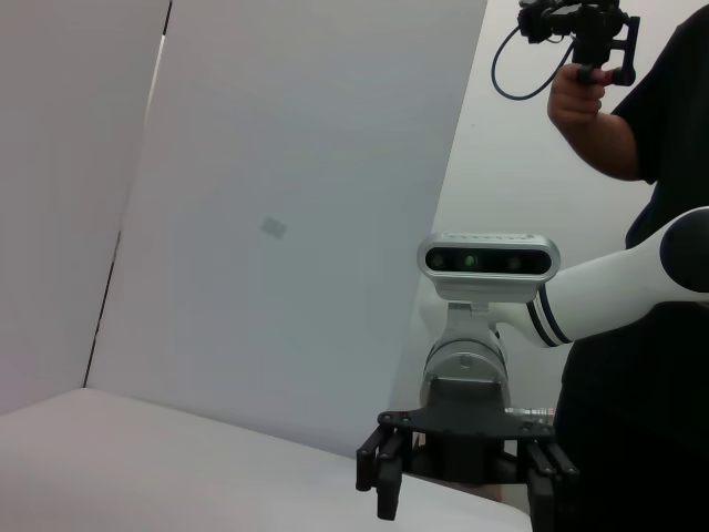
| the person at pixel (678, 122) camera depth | 0.867 m |
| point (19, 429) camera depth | 0.754 m |
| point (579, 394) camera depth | 0.927 m |
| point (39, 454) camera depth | 0.700 m |
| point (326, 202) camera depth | 0.907 m |
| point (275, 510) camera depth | 0.695 m |
